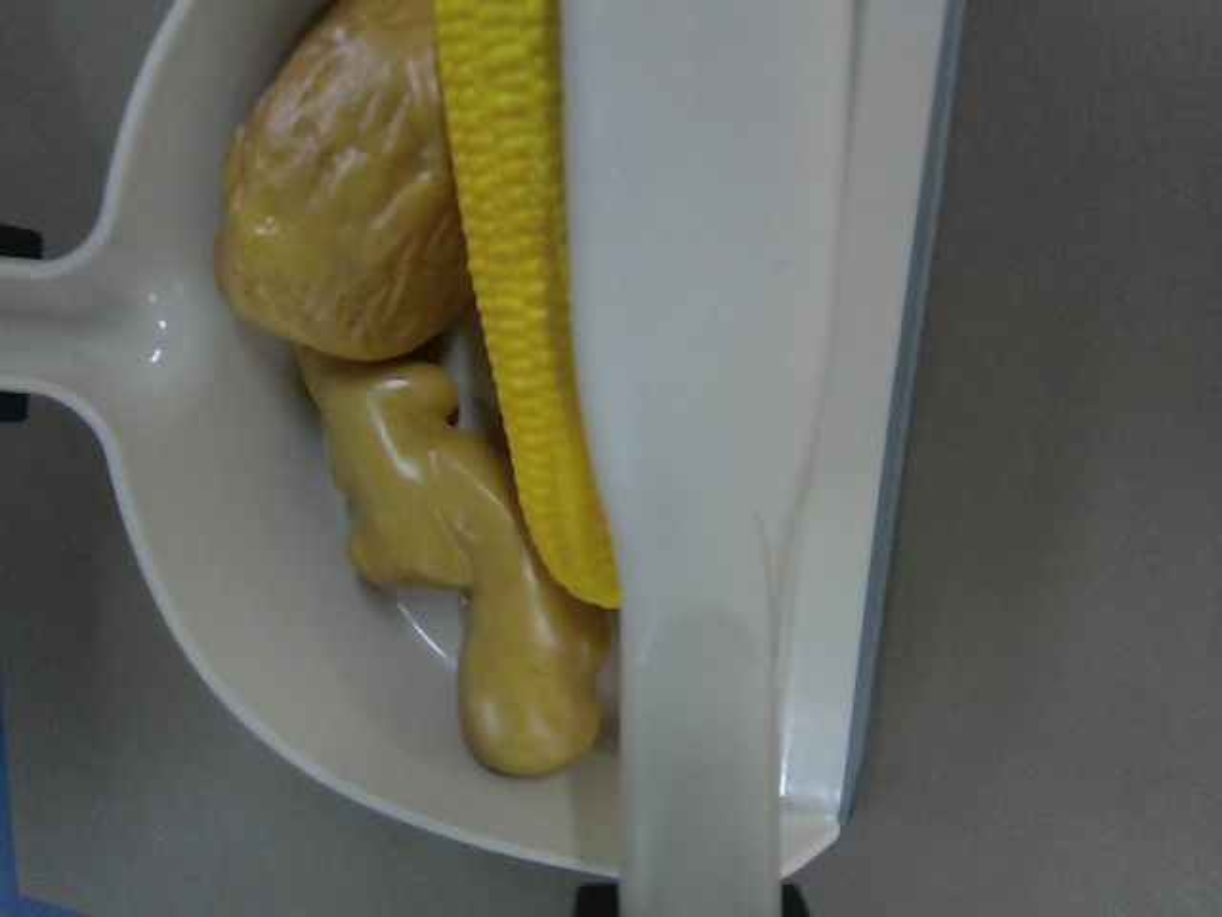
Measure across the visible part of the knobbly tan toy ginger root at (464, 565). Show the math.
Physical span: about 10.8 cm
Edge pixels: (332, 359), (583, 751)
Apparent span = sqrt((583 - 332)^2 + (751 - 359)^2) = 465 px
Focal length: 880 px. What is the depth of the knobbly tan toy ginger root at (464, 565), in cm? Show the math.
Distance from the camera = focal length * physical span / apparent span = 880 * 10.8 / 465 = 20.4 cm
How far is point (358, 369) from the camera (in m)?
0.204
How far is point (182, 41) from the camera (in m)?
0.180
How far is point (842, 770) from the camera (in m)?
0.221
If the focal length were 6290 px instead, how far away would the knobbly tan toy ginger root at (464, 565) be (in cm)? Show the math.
Distance from the camera = focal length * physical span / apparent span = 6290 * 10.8 / 465 = 146.1 cm
